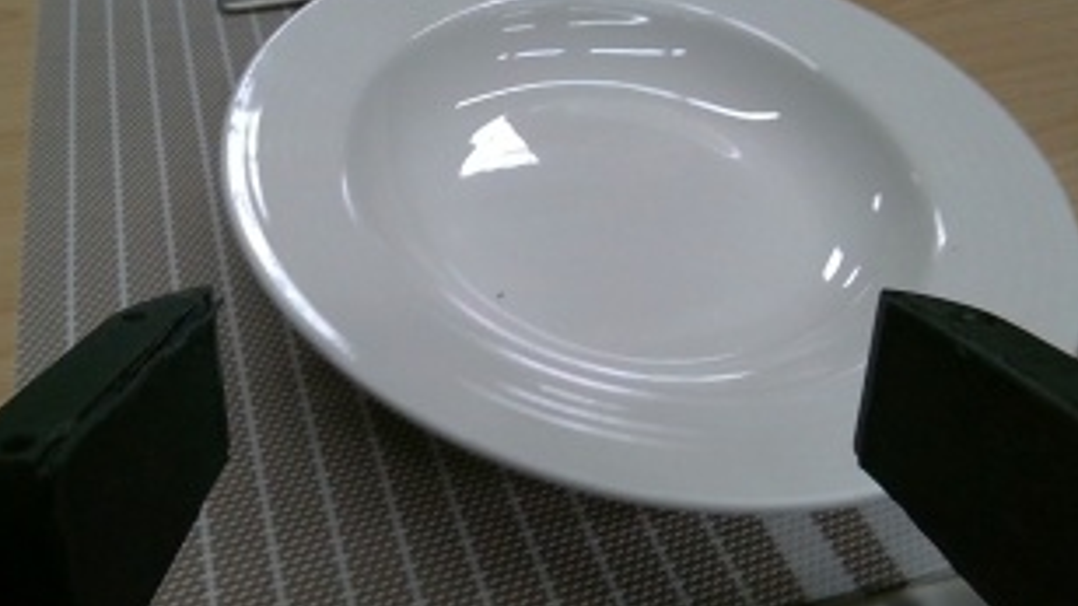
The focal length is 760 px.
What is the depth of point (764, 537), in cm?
16.3
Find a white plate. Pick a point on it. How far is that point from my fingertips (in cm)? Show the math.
Where the fingertips would meet: pixel (540, 334), depth ≈ 11.4 cm
White plate: pixel (603, 159), depth ≈ 23.0 cm
Forward = object depth − fingertip depth = 23.0 − 11.4 = 11.6 cm
Right of the fingertips ≈ 2.9 cm
Down from the fingertips ≈ -4.5 cm
Straight-line distance = √(forward² + right² + down²) = √(11.6² + 2.9² + (-4.5)²) = 12.8 cm
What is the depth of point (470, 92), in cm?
23.8
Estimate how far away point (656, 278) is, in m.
0.201
